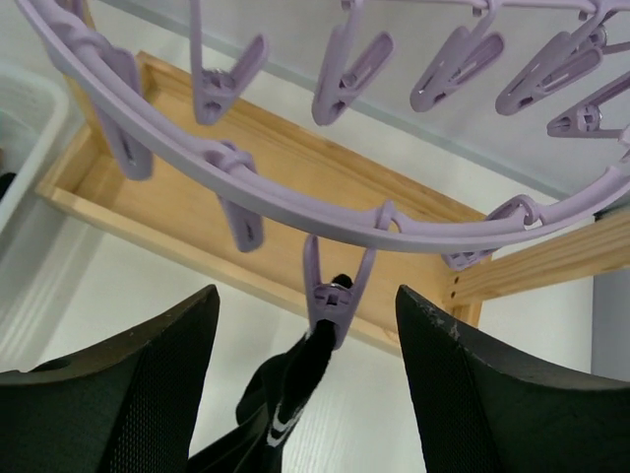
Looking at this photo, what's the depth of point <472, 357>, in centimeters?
8.0cm.

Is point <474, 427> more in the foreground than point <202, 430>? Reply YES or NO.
YES.

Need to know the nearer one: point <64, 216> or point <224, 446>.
Point <224, 446>.

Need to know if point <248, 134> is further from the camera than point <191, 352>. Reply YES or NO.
YES.

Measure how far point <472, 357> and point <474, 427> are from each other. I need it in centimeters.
1.3cm.

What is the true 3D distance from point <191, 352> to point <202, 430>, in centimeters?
39.5cm.

